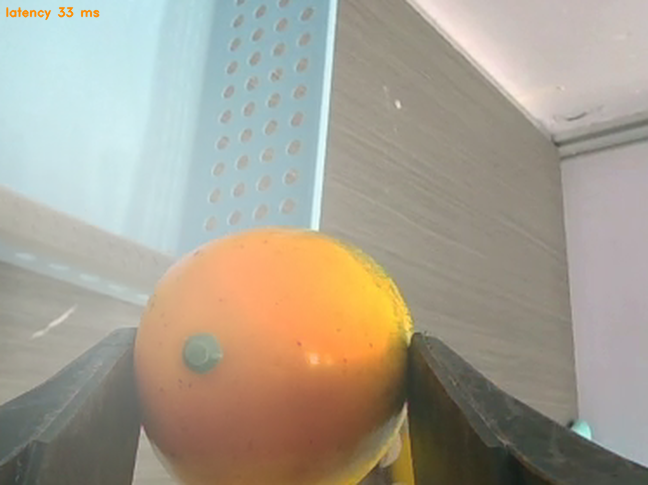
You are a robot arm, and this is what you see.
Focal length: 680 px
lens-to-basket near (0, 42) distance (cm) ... 27.8
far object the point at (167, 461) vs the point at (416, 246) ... point at (416, 246)
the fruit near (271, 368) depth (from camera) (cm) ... 11.4
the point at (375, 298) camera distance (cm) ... 13.0
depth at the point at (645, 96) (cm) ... 82.2
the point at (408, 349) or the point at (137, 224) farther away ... point at (137, 224)
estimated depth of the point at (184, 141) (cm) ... 35.2
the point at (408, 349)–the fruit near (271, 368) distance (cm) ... 3.4
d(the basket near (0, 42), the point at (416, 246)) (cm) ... 34.7
